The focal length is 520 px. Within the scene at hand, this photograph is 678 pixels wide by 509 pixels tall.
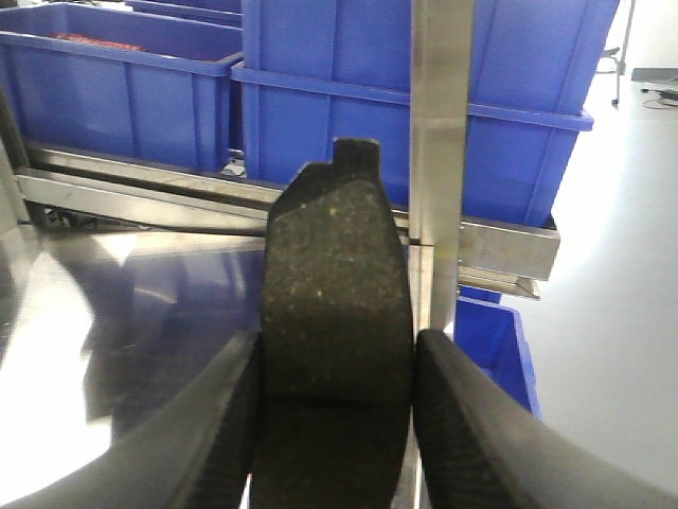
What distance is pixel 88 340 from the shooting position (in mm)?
529

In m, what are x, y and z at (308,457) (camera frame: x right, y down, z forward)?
(-0.006, 0.048, 0.115)

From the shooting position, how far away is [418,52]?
0.570 meters

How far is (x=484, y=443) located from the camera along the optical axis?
0.255 feet

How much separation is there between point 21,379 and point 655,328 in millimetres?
1986

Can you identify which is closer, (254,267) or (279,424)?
(279,424)

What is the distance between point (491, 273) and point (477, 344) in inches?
23.32

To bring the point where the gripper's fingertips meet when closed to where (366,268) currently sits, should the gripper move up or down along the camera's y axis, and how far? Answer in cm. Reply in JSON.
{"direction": "up", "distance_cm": 2.3}

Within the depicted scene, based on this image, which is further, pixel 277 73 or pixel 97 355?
pixel 277 73

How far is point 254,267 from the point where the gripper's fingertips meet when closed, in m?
0.535

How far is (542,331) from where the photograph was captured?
6.099ft

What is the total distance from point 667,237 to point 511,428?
2797 mm

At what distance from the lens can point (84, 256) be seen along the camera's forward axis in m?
0.682

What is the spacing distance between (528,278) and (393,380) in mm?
706

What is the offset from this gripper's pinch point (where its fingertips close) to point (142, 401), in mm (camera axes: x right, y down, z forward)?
(-167, 112, 333)

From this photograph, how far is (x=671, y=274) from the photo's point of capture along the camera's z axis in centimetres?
216.6

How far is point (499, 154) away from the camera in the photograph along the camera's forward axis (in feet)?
2.335

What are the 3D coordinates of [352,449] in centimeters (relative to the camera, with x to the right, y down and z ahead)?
(0.3, 4.7, 11.6)

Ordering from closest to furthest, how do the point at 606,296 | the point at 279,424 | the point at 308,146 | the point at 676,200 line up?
the point at 279,424 → the point at 308,146 → the point at 606,296 → the point at 676,200

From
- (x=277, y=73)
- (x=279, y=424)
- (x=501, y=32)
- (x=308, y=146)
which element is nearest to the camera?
(x=279, y=424)

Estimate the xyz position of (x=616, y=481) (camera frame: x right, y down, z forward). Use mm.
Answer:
(34, 30, 65)

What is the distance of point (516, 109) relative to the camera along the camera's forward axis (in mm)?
668

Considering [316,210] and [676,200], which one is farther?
[676,200]

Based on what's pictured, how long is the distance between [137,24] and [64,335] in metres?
0.733

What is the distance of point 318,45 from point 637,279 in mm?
1956

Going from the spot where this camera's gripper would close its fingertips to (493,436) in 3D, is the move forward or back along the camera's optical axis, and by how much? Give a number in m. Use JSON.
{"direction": "back", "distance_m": 0.043}

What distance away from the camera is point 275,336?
0.365 feet
